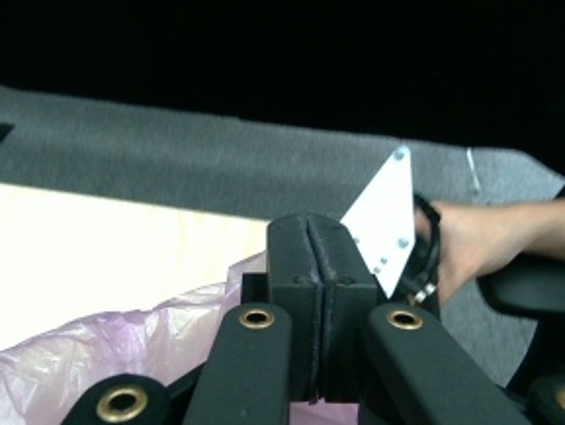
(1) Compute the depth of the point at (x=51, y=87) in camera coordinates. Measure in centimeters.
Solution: 135.1 centimeters
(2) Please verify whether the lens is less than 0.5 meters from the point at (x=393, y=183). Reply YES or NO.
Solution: YES
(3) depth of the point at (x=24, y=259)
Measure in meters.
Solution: 0.396 meters
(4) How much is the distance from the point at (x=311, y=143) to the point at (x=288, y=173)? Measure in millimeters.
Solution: 201 millimeters
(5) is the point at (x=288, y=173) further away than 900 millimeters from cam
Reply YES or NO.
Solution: YES
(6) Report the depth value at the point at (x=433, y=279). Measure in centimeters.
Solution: 28.3 centimeters
